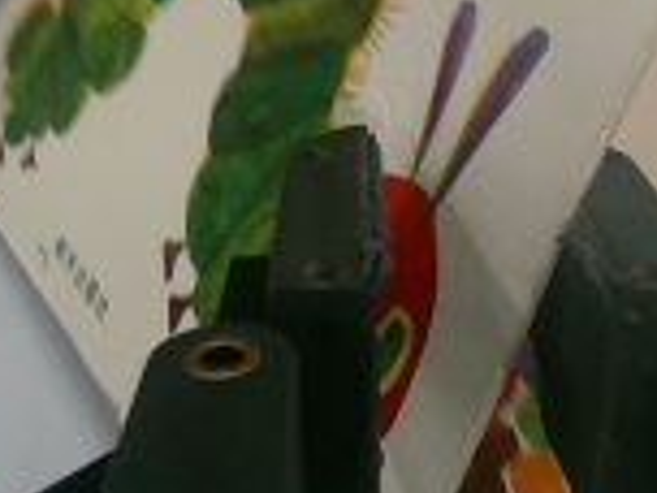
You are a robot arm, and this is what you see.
Tell me the distance from the viewpoint to the surface at (170, 287). Roughly is fine. Reply in plain English. The surface at (170, 287) appears at a camera distance of 17 centimeters.
Which is the far one, the surface at (654, 330) or the surface at (196, 179)? Reply in plain English. Of the surface at (654, 330) and the surface at (196, 179), the more distant from the viewpoint is the surface at (196, 179).
From the camera, how far is the surface at (97, 15)? Roughly is fine. Reply in plain English. Looking through the camera, the surface at (97, 15) is about 20 centimeters away.
Of the surface at (2, 378) and the surface at (226, 192), which sits deeper in the scene? Reply in plain English. From the camera's viewpoint, the farther of the surface at (2, 378) and the surface at (226, 192) is the surface at (2, 378).
For this image, determine the depth of the surface at (633, 274). Roughly is fine. Reply in plain English. The depth of the surface at (633, 274) is 8 centimeters.
Straight-line distance, the surface at (654, 330) to the surface at (226, 192)? Roughly is fine. Reply in plain English. A string stretched from the surface at (654, 330) to the surface at (226, 192) would measure 10 centimeters.
